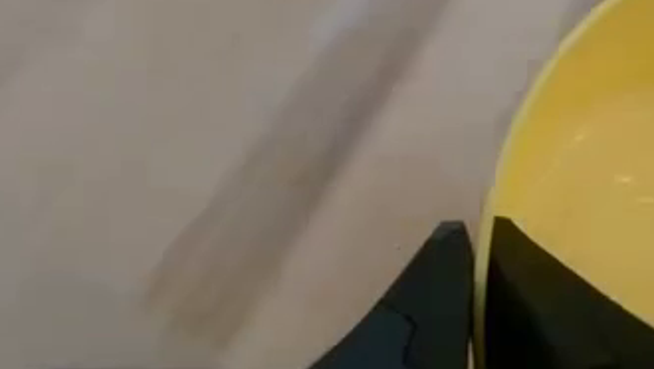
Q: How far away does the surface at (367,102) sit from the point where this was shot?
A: about 19.3 cm
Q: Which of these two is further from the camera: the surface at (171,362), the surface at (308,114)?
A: the surface at (308,114)
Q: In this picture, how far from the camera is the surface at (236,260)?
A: about 17.2 cm
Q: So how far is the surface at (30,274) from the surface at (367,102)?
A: about 10.0 cm
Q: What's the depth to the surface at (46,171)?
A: about 17.6 cm
